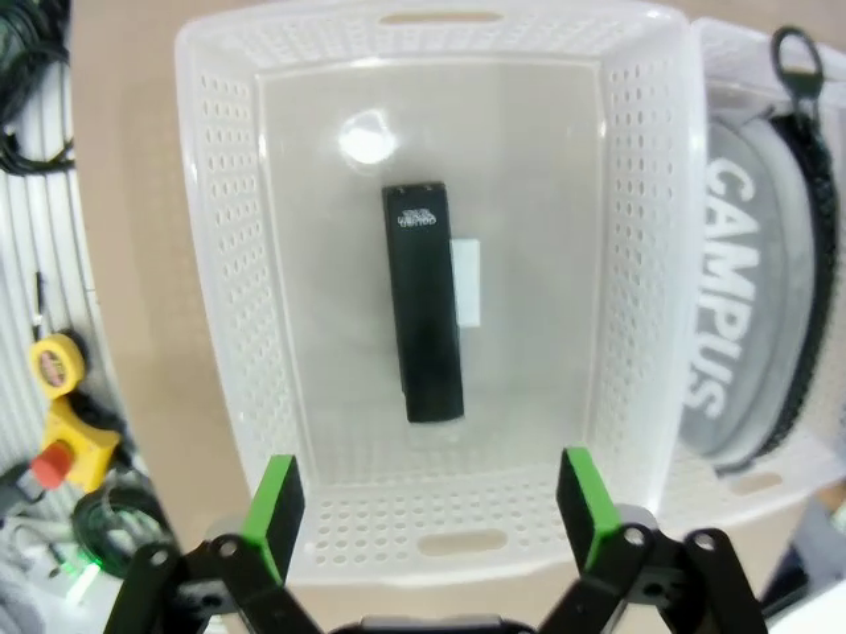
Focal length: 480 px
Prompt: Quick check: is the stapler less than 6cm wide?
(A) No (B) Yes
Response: B

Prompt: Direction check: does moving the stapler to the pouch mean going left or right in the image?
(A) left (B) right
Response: B

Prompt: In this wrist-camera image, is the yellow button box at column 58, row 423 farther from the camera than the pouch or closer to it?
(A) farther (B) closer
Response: A

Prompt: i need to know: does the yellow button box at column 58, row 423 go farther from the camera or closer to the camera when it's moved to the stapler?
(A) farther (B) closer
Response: B

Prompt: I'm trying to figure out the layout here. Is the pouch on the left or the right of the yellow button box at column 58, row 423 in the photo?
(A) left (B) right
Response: B

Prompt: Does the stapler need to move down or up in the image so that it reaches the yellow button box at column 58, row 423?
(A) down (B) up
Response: A

